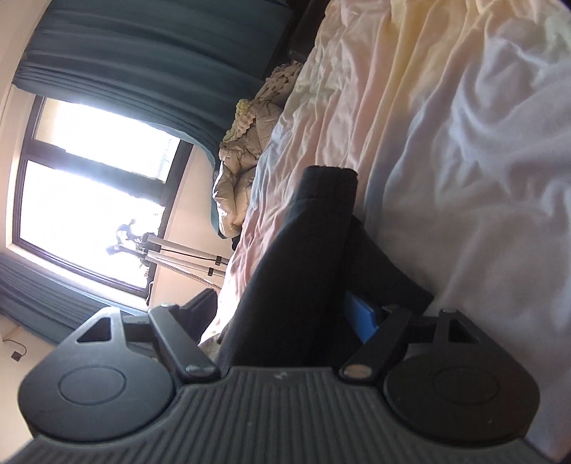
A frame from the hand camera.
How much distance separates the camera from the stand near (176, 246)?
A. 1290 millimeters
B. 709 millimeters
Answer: A
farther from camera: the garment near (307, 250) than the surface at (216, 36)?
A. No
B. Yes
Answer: A
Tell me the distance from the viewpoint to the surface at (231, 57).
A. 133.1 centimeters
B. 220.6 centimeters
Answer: A
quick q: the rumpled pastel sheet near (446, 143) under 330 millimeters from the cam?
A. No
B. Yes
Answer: B
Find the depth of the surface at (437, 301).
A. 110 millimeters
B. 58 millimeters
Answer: A
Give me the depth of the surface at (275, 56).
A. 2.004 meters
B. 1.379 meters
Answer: B
